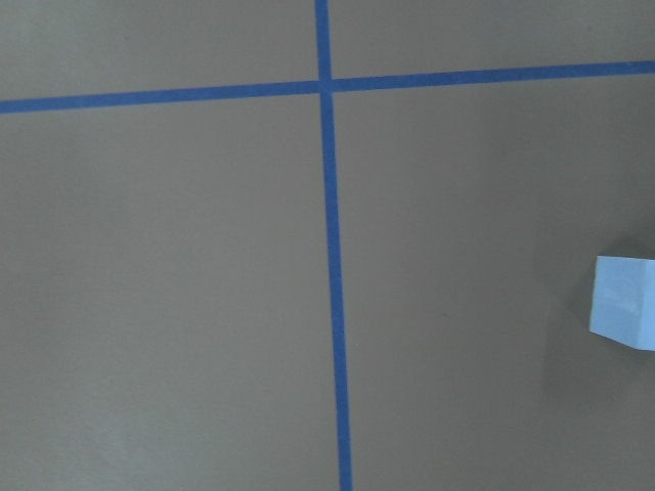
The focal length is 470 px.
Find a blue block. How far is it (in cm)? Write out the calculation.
Position in the image: (624, 286)
Endpoints: (622, 343), (628, 258)
Size in pixels = sqrt((628 - 622)**2 + (343 - 258)**2) = 85 px
Real size ~ 5.8 cm
Distance from the camera = focal length * real size / size in pixels = 470 * 5.8 / 85 = 32.1 cm
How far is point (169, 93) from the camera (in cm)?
35.8
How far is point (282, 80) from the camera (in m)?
0.360
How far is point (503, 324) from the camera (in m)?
0.372
